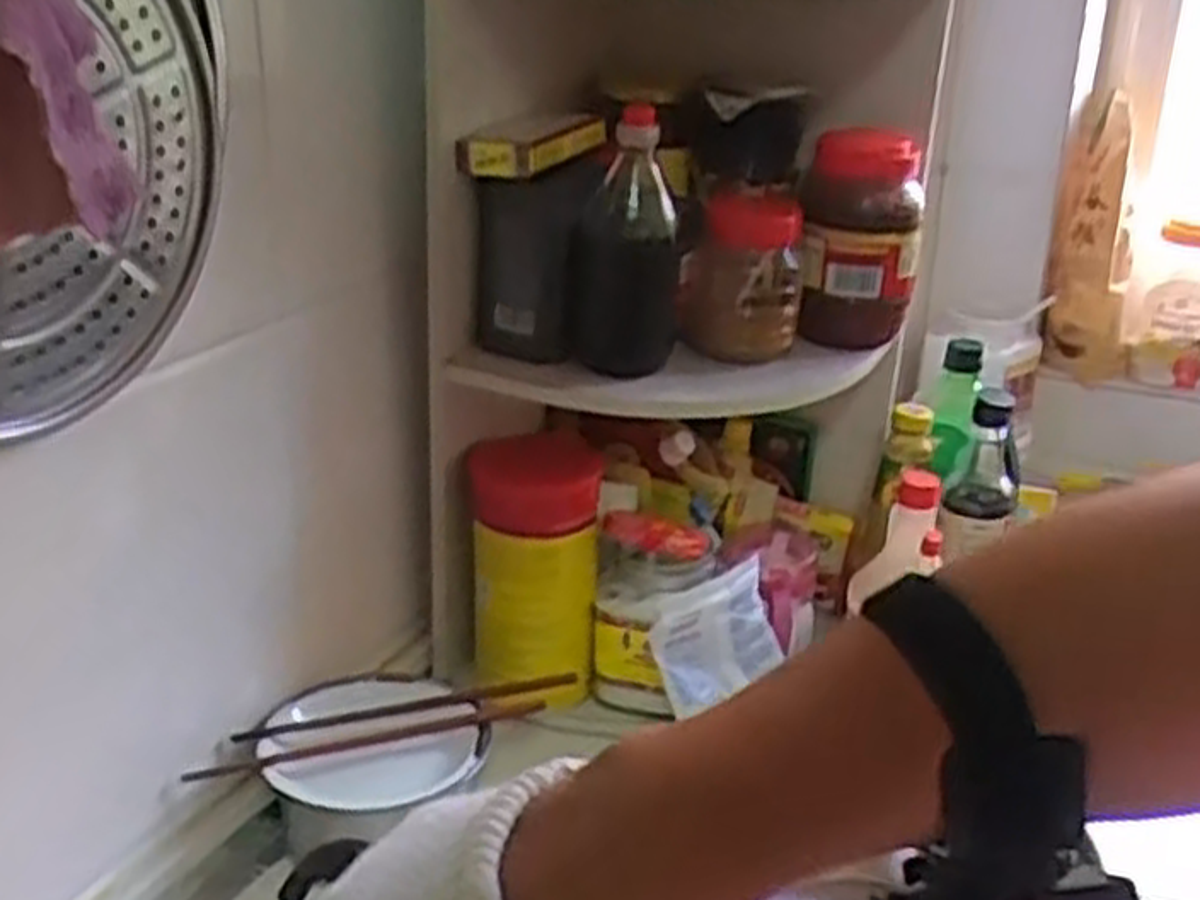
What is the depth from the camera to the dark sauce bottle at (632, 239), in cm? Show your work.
Edge pixels: (634, 101), (622, 378)
Actual size across the line of sight: about 19.5 cm
Apparent size = sqrt((634 - 622)^2 + (378 - 101)^2) = 277 px
Focal length: about 1280 px
Distance from the camera = focal length * actual size / apparent size = 1280 * 19.5 / 277 = 90.1 cm
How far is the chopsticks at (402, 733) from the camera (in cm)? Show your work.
Edge pixels: (179, 777), (541, 700)
Actual size across the line of sight: about 25.6 cm
Apparent size = sqrt((541 - 179)^2 + (777 - 700)^2) = 370 px
Distance from the camera = focal length * actual size / apparent size = 1280 * 25.6 / 370 = 88.6 cm
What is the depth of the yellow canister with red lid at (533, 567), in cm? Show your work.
Edge pixels: (554, 429), (554, 707)
Actual size across the line of sight: about 22.2 cm
Apparent size = 707 - 429 = 278 px
Distance from the camera = focal length * actual size / apparent size = 1280 * 22.2 / 278 = 102.2 cm
